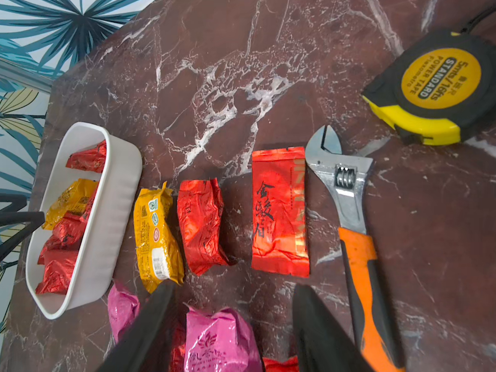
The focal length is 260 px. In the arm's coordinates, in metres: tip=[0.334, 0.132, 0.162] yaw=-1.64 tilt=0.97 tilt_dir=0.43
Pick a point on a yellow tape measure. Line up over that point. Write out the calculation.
Yellow tape measure: pixel (440, 94)
Going straight down, the gripper lands at: (338, 271)
Error right in the picture ≈ 0.089 m
Error up in the picture ≈ 0.105 m
Picture right, in the arm's axes = (cos(yaw), sin(yaw)) = (cos(-1.64), sin(-1.64)) = (-0.069, -0.998)
Picture up, in the arm's axes = (-sin(yaw), cos(yaw)) = (0.998, -0.069)
Move = error right × picture right + error up × picture up = 0.089 × (-0.069, -0.998) + 0.105 × (0.998, -0.069) = (0.099, -0.096) m
New position = tip + move = (0.334, 0.132) + (0.099, -0.096) = (0.433, 0.036) m
Distance to move = √(0.099² + (-0.096)²) = 0.138 m
Already lined up (within 0.02 m)? 0.138 ≥ 0.02, so no
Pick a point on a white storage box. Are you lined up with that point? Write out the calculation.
White storage box: pixel (109, 212)
Going straight down, the gripper lands at: (338, 271)
Error right in the picture ≈ -0.277 m
Error up in the picture ≈ 0.059 m
Picture right, in the arm's axes = (cos(yaw), sin(yaw)) = (cos(-1.64), sin(-1.64)) = (-0.069, -0.998)
Picture up, in the arm's axes = (-sin(yaw), cos(yaw)) = (0.998, -0.069)
Move = error right × picture right + error up × picture up = -0.277 × (-0.069, -0.998) + 0.059 × (0.998, -0.069) = (0.078, 0.272) m
New position = tip + move = (0.334, 0.132) + (0.078, 0.272) = (0.412, 0.404) m
Distance to move = √(0.078² + 0.272²) = 0.283 m
Lined up (within 0.02 m)? 0.283 ≥ 0.02, so no
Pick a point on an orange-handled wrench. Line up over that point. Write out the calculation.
Orange-handled wrench: pixel (341, 170)
Going straight down, the gripper lands at: (338, 271)
Error right in the picture ≈ 0.016 m
Error up in the picture ≈ 0.075 m
Picture right, in the arm's axes = (cos(yaw), sin(yaw)) = (cos(-1.64), sin(-1.64)) = (-0.069, -0.998)
Picture up, in the arm's axes = (-sin(yaw), cos(yaw)) = (0.998, -0.069)
Move = error right × picture right + error up × picture up = 0.016 × (-0.069, -0.998) + 0.075 × (0.998, -0.069) = (0.074, -0.021) m
New position = tip + move = (0.334, 0.132) + (0.074, -0.021) = (0.408, 0.111) m
Distance to move = √(0.074² + (-0.021)²) = 0.077 m
Already lined up (within 0.02 m)? 0.077 ≥ 0.02, so no
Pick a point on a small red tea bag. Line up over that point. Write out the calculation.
Small red tea bag: pixel (58, 257)
Going straight down, the gripper lands at: (338, 271)
Error right in the picture ≈ -0.373 m
Error up in the picture ≈ 0.004 m
Picture right, in the arm's axes = (cos(yaw), sin(yaw)) = (cos(-1.64), sin(-1.64)) = (-0.069, -0.998)
Picture up, in the arm's axes = (-sin(yaw), cos(yaw)) = (0.998, -0.069)
Move = error right × picture right + error up × picture up = -0.373 × (-0.069, -0.998) + 0.004 × (0.998, -0.069) = (0.030, 0.372) m
New position = tip + move = (0.334, 0.132) + (0.030, 0.372) = (0.364, 0.504) m
Distance to move = √(0.030² + 0.372²) = 0.373 m
Already lined up (within 0.02 m)? 0.373 ≥ 0.02, so no
